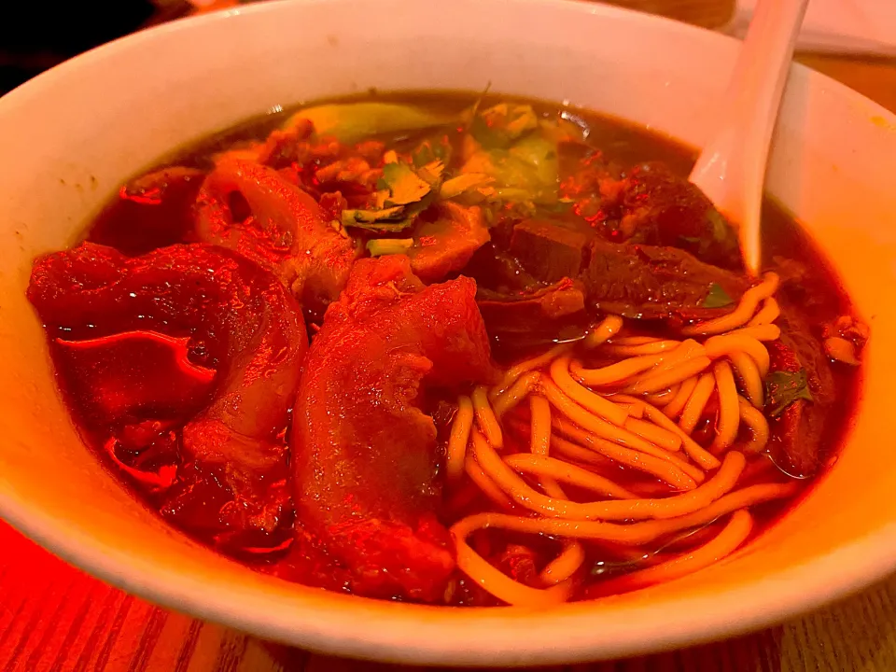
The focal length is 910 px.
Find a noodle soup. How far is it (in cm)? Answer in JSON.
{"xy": [453, 355], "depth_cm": 18.4}
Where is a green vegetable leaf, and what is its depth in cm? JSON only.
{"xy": [370, 119], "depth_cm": 26.7}
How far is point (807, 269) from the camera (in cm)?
22.3
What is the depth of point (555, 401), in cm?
19.9
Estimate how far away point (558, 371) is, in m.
0.203
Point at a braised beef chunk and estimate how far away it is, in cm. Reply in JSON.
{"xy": [385, 426], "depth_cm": 16.9}
